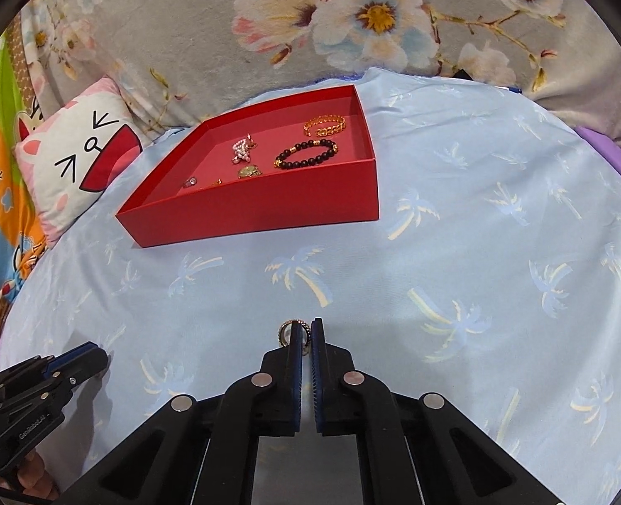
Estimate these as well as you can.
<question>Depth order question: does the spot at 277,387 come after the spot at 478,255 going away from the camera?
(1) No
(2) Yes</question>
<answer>1</answer>
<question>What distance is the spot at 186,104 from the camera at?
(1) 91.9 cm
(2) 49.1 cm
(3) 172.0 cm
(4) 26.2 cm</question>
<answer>2</answer>
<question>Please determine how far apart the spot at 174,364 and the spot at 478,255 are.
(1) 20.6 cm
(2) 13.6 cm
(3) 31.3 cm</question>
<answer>1</answer>
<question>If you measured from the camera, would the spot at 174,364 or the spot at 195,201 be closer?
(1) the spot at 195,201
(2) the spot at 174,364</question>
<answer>2</answer>
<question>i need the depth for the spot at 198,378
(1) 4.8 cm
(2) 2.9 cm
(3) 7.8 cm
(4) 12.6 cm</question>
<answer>4</answer>
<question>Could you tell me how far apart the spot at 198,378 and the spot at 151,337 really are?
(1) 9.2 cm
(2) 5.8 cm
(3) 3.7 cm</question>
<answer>2</answer>
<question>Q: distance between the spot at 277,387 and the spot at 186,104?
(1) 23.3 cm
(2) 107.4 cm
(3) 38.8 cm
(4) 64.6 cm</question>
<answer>4</answer>
